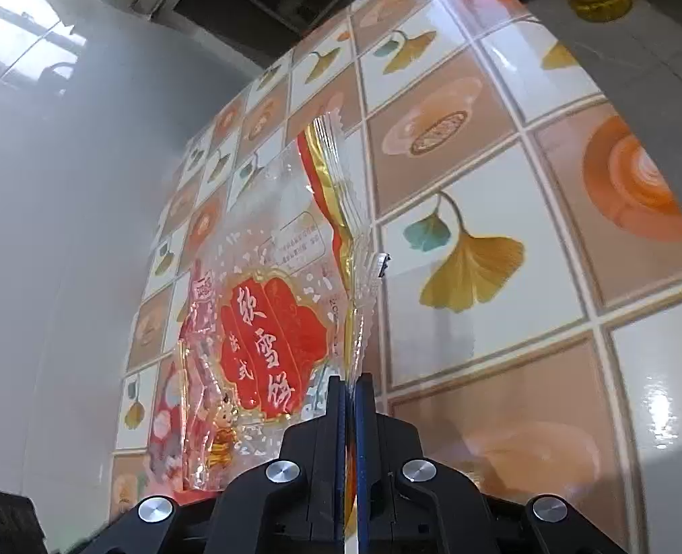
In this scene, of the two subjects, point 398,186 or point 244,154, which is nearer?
point 398,186

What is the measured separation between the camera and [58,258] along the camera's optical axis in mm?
520

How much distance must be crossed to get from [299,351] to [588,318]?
100 mm

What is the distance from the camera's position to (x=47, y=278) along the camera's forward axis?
0.495m

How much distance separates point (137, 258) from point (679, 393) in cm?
70.5

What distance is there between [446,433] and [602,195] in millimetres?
112

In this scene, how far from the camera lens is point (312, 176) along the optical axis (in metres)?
0.126

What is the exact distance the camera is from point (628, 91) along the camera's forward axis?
0.605 metres

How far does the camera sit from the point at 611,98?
2.072ft

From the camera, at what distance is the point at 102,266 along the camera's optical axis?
578 mm

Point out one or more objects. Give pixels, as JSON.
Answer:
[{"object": "red label", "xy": [271, 332]}]

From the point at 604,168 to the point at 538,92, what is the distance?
0.206ft

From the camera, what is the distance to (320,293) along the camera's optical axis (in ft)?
0.413

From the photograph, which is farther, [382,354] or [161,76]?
[161,76]

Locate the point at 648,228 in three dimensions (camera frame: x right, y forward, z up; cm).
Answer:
(10.9, 11.7, 1.8)

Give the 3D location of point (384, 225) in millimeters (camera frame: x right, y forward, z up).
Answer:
(24, 226, 29)

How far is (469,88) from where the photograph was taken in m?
0.216

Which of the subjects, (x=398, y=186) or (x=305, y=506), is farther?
(x=398, y=186)
